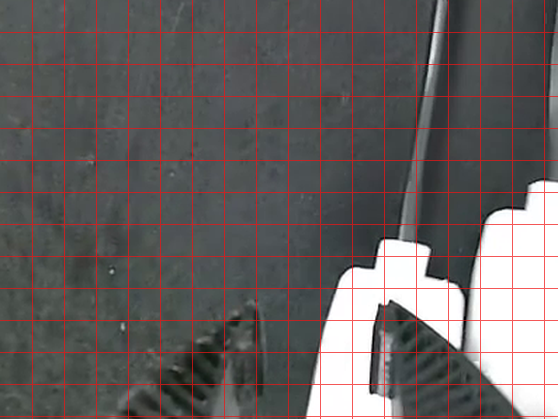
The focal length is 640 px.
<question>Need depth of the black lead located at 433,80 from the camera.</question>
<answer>Around 147 mm.</answer>
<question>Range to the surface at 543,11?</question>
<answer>Around 146 mm.</answer>
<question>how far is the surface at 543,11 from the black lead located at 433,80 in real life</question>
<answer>Around 29 mm.</answer>
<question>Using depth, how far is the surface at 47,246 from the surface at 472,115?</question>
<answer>Around 101 mm.</answer>
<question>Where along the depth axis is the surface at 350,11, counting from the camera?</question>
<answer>Around 144 mm.</answer>
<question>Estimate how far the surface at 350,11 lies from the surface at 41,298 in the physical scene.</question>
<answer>Around 94 mm.</answer>
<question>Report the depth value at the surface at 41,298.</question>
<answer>Around 147 mm.</answer>
